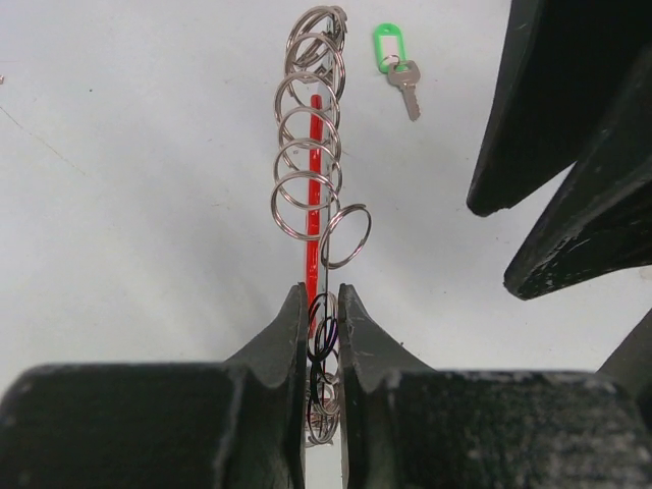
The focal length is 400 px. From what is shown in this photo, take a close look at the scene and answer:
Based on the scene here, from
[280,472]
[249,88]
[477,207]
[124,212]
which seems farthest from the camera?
[249,88]

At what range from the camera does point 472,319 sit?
25.9 centimetres

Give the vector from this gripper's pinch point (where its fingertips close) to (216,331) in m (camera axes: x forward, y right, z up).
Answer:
(0.113, -0.073, -0.038)

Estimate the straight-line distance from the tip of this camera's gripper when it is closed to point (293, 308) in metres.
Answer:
0.03

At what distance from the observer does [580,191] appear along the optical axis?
0.296 feet

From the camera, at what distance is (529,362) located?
25.0 cm

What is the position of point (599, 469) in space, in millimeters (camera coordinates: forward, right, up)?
(29, 20, -16)

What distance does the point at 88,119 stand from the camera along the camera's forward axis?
1.031 ft

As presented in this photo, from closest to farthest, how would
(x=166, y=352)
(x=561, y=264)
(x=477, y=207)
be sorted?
(x=561, y=264)
(x=477, y=207)
(x=166, y=352)

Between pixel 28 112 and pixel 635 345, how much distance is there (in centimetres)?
47.7

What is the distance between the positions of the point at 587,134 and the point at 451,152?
0.17m

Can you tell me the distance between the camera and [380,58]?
0.32 meters

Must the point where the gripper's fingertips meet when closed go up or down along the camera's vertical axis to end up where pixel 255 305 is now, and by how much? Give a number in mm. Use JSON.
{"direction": "down", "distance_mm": 21}

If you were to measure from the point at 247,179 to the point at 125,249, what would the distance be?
0.325 ft

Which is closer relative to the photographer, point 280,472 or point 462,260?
point 280,472

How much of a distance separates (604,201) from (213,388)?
9.0 cm

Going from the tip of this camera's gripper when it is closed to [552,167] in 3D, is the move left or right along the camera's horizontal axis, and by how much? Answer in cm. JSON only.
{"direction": "right", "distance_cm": 7.8}

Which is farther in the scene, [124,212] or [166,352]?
[124,212]

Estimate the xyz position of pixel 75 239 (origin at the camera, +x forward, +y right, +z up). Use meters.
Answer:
(0.285, -0.183, 0.006)

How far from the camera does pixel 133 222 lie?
28.7 centimetres

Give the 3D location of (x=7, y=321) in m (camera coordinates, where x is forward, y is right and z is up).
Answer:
(0.269, -0.220, -0.050)

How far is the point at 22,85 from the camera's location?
0.33m

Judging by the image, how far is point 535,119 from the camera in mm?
119

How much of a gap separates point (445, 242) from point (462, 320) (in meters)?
0.05

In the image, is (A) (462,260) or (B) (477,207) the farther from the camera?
(A) (462,260)

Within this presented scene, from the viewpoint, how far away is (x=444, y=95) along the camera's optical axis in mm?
308

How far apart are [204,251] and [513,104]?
0.727 feet
